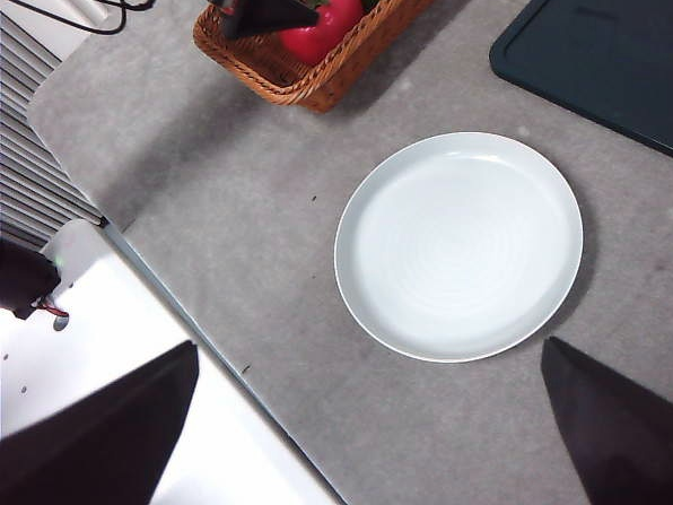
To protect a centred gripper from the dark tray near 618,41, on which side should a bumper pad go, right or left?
Right
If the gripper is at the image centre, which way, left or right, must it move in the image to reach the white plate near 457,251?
Right
